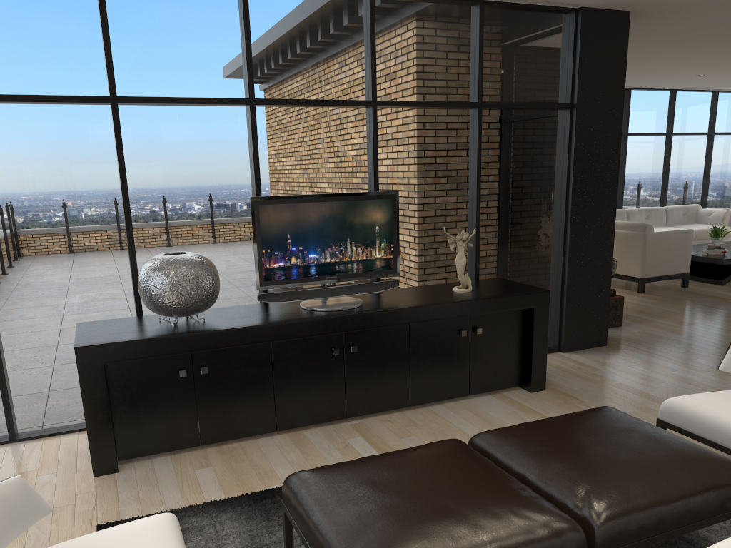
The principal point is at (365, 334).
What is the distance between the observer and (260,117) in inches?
163

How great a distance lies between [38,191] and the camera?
147 inches

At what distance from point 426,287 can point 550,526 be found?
2751mm

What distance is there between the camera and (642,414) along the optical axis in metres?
4.08

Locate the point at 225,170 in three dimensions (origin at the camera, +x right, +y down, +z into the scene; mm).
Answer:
(-916, -1072, 4113)

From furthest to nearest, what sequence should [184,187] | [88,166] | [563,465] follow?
[184,187], [88,166], [563,465]

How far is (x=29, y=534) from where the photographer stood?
2906mm

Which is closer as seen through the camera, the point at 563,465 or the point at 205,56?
the point at 563,465

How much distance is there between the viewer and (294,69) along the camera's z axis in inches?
163

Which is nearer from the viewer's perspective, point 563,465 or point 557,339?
point 563,465

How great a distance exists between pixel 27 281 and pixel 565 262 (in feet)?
13.2

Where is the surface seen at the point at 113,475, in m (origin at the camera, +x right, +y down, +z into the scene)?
(-1.38, 0.78, 3.46)

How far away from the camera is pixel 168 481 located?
3.38 meters

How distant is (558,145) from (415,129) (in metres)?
1.30

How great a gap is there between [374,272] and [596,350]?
2.44 meters

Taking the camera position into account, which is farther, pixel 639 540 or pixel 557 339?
pixel 557 339

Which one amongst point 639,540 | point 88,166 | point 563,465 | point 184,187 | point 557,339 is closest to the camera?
point 639,540

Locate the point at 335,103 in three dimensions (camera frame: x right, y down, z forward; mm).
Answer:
(-200, -1554, 4247)

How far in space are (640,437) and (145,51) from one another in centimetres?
346

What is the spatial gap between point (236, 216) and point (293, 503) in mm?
2413

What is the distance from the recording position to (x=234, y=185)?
416 centimetres

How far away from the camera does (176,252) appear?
3736 mm

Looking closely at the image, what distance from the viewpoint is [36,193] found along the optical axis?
3723 millimetres
